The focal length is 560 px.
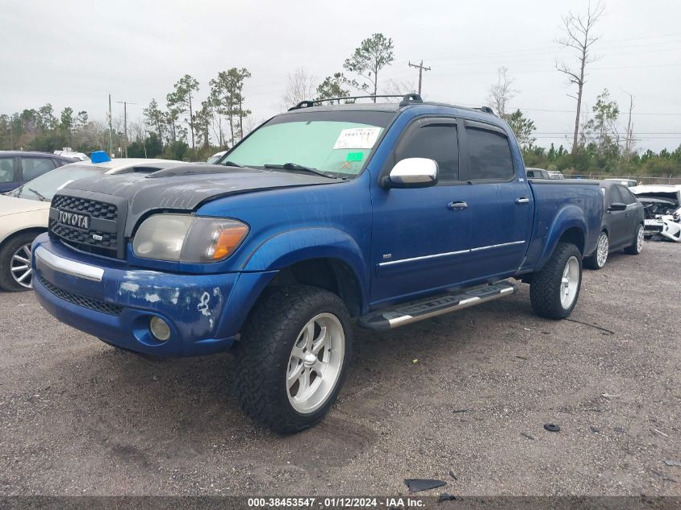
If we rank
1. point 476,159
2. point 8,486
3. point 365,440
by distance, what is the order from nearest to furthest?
point 8,486
point 365,440
point 476,159

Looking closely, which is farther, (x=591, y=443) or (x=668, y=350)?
(x=668, y=350)

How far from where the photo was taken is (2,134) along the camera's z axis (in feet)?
245

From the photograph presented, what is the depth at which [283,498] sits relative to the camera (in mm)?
2596

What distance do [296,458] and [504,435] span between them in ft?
4.10

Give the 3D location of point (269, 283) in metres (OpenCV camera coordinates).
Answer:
(-0.40, 0.16, 3.20)

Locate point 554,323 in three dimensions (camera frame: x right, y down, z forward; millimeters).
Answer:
(2195, 703, 5744)

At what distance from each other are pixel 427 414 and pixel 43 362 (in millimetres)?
2834

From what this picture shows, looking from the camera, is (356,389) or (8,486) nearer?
(8,486)

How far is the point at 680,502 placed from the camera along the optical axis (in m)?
2.70

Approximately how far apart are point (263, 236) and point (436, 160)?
1.81 m

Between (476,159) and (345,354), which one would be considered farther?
(476,159)

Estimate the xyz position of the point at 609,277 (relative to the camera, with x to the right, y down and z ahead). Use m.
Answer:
(4.20, 0.35, 8.75)

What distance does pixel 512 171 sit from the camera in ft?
16.6

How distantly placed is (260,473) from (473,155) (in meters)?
3.03

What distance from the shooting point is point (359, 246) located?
3.44m

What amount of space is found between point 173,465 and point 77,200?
157 cm

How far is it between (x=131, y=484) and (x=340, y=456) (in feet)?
3.42

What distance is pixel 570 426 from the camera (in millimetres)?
3450

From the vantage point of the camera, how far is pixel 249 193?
300 cm

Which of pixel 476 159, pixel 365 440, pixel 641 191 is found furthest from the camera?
pixel 641 191

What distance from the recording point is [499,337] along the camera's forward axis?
525 centimetres

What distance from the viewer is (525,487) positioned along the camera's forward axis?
9.09 ft
